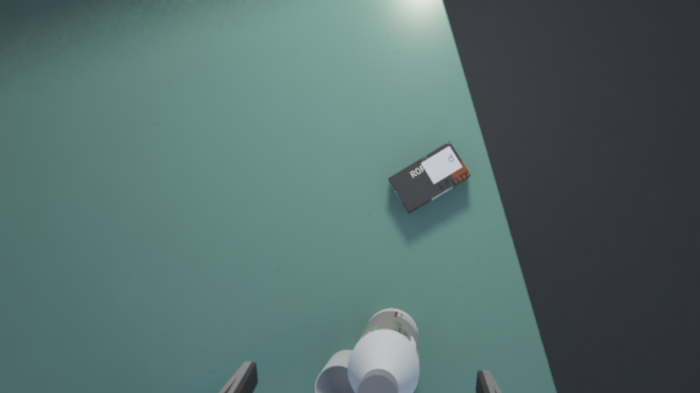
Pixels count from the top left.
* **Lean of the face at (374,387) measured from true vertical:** 90 deg
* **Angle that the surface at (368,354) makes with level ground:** 61 deg
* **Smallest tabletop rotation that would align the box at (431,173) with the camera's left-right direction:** 30 deg
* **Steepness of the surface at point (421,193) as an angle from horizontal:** 0 deg
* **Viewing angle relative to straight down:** 12 deg
